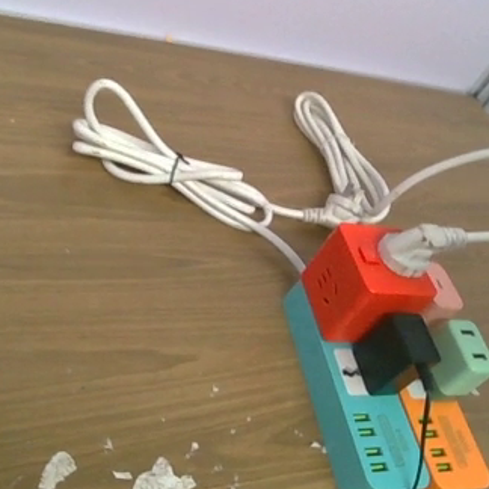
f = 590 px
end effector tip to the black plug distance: 299 mm
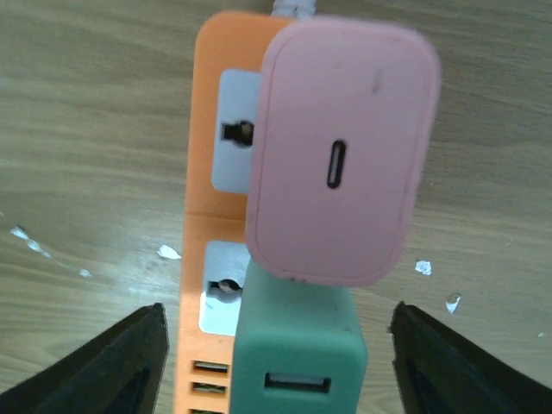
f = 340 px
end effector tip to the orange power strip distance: 78 mm
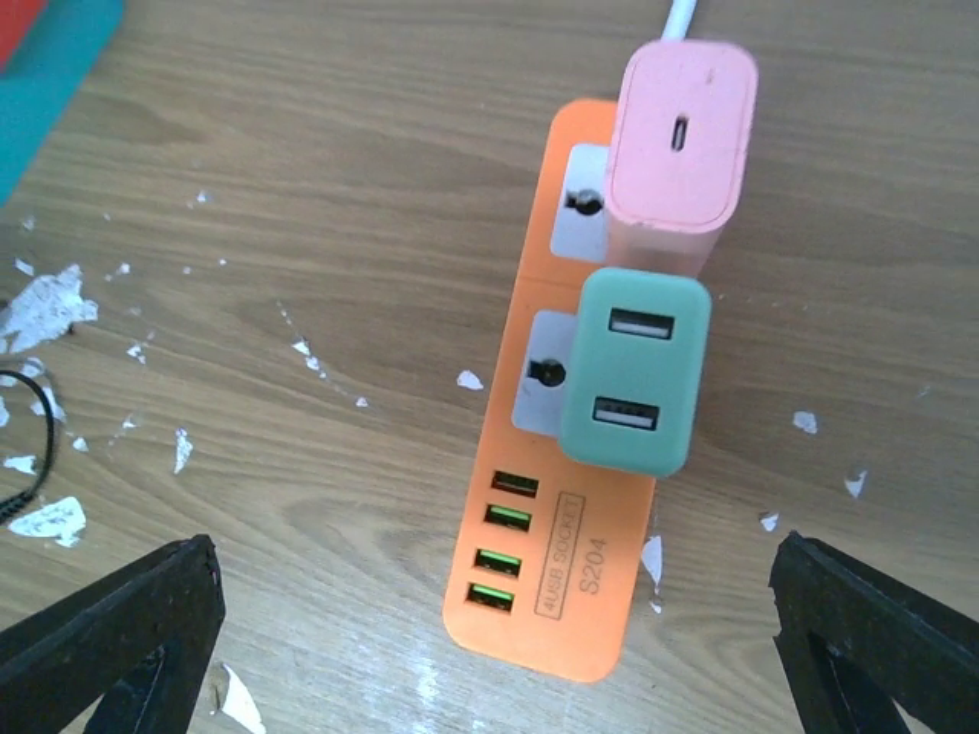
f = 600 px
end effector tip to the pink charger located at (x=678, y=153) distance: 90 mm
